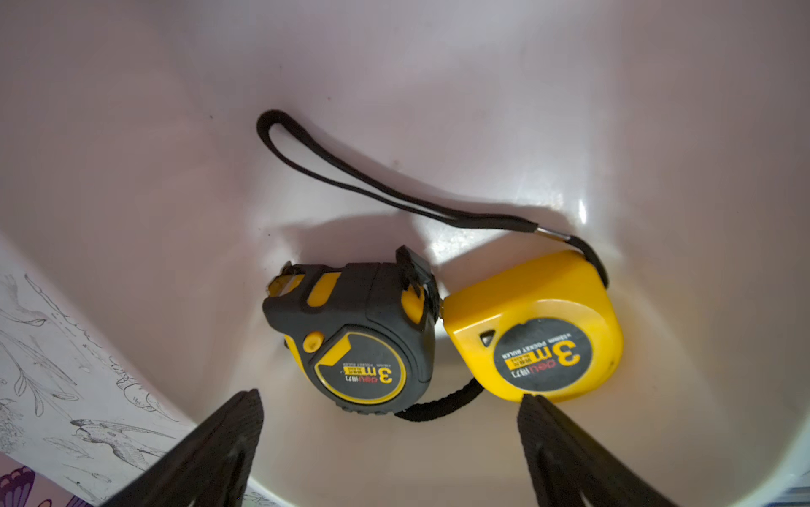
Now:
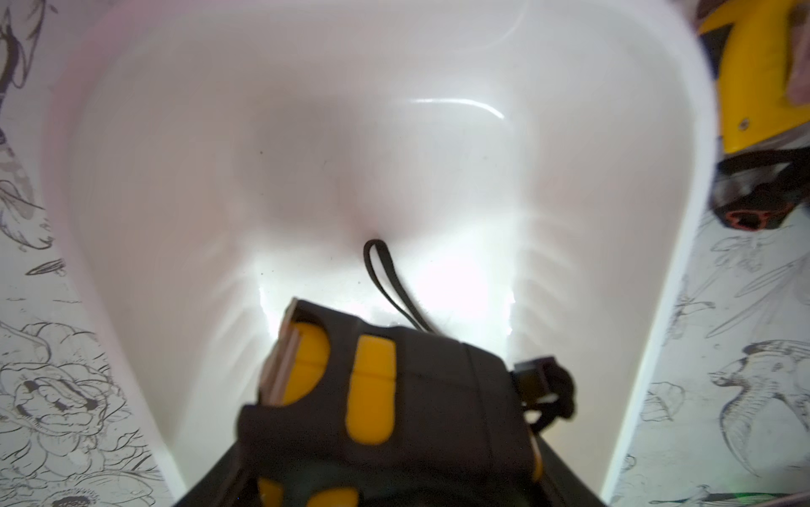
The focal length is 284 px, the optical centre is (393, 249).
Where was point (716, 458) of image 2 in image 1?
out of view
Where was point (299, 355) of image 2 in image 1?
moved
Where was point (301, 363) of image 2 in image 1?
moved
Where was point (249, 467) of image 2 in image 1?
on the gripper
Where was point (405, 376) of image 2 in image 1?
moved
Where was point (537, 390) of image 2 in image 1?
moved
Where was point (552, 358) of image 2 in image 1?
moved
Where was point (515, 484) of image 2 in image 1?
on the gripper
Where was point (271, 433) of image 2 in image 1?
on the gripper
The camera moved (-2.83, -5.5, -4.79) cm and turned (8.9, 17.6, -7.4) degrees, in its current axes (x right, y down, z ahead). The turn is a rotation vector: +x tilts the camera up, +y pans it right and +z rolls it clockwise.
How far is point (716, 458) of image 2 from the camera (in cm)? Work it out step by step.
Match in image 1: out of view, so can't triangulate
Estimated depth: about 22.9 cm
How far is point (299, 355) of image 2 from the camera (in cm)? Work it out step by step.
Match in image 1: it moved, so can't triangulate
Estimated depth: about 6.5 cm
